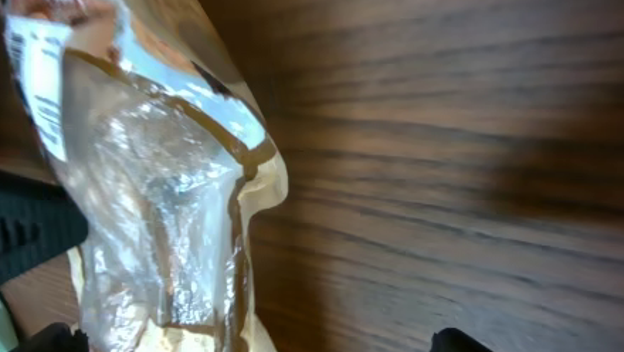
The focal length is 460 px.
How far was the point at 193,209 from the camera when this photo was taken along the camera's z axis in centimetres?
12.6

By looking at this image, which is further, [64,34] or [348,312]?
[348,312]

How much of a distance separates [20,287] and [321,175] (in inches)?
8.45

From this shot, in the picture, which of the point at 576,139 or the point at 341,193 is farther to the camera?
the point at 341,193

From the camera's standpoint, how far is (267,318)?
0.165m

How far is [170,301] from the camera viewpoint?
14.2 centimetres

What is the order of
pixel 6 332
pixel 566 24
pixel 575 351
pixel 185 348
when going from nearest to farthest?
1. pixel 566 24
2. pixel 575 351
3. pixel 185 348
4. pixel 6 332

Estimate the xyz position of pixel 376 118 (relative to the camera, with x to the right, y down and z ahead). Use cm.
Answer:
(1.6, -1.5, 12.2)

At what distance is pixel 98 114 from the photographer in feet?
0.409

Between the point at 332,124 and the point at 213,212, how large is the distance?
41 mm

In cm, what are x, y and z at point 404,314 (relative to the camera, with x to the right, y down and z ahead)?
(2.7, 4.1, 13.9)

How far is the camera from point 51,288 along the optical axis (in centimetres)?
23.1

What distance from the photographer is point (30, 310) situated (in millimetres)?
251

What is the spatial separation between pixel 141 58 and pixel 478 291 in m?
0.106

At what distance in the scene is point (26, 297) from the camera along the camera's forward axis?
0.818ft

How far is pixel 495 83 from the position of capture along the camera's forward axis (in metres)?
0.107

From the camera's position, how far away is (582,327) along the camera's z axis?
118 mm

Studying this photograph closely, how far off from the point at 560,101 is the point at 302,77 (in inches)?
2.41

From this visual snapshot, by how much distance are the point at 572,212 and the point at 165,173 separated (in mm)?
101

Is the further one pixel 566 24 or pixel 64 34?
pixel 64 34

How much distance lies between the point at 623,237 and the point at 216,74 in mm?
98

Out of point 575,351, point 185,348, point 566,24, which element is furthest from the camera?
point 185,348

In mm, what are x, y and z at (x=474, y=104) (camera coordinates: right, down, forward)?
(37, -17, 111)
